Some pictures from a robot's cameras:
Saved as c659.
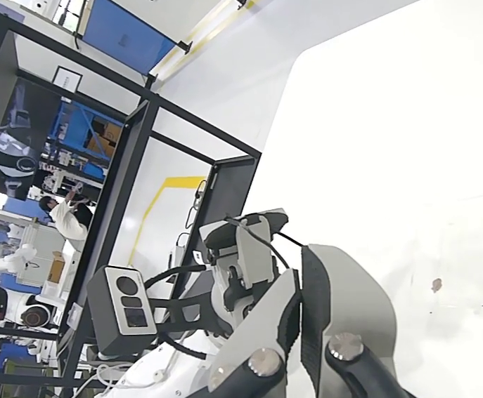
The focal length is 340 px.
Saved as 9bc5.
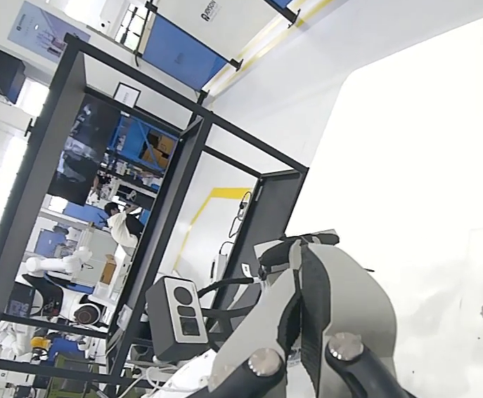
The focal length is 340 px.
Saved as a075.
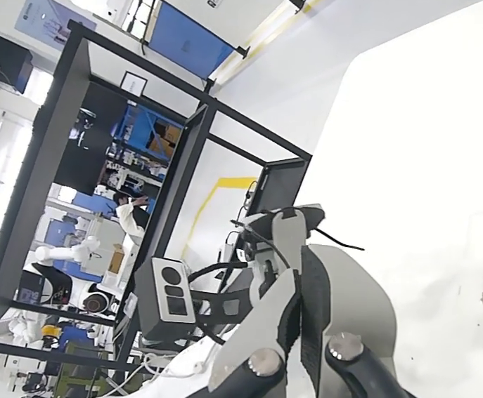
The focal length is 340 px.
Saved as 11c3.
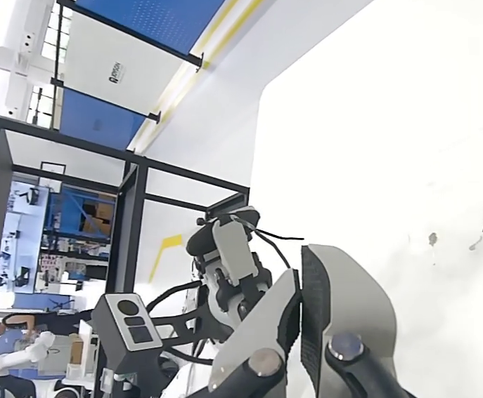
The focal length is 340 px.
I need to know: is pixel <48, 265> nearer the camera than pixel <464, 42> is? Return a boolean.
false
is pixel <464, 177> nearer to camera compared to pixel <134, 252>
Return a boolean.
true
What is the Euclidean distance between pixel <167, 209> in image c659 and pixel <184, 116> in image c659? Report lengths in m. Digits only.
1.91
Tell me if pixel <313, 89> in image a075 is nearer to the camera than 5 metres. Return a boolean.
true
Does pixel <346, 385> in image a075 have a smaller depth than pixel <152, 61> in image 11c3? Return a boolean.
true
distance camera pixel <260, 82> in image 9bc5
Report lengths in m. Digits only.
3.32
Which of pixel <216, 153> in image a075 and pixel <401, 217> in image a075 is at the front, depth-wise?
pixel <401, 217> in image a075
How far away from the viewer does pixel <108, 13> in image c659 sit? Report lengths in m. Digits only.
3.79
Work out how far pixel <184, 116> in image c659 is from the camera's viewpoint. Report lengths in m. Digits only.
1.03
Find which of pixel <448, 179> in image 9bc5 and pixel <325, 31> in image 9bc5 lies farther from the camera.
pixel <325, 31> in image 9bc5
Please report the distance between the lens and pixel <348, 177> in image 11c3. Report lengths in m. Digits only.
0.46
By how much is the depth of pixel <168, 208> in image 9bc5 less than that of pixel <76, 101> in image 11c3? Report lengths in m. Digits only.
2.98
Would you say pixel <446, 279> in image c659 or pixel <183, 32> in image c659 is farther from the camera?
pixel <183, 32> in image c659
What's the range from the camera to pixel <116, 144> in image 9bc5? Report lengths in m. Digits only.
3.52
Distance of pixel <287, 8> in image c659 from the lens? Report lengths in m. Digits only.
2.42
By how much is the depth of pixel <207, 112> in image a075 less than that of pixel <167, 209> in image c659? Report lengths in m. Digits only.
1.87
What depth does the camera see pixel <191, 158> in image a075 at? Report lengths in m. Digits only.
0.99
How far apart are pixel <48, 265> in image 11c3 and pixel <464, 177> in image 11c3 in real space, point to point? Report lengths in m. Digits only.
3.72
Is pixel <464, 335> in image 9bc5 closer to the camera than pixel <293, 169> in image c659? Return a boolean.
true
